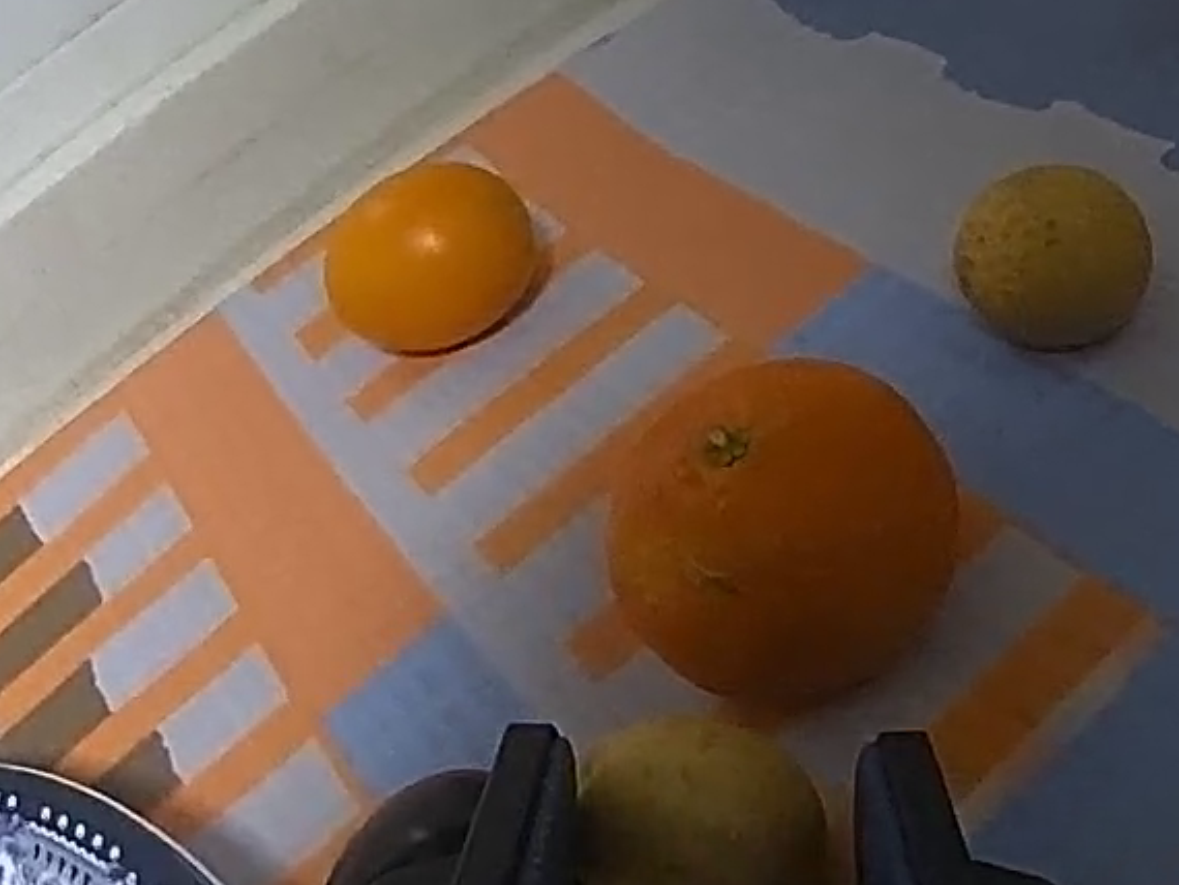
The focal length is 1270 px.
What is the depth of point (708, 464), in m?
0.139
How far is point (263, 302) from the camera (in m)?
0.241
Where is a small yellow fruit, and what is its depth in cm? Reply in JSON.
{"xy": [1055, 249], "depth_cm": 16.4}
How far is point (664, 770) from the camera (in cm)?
12.6
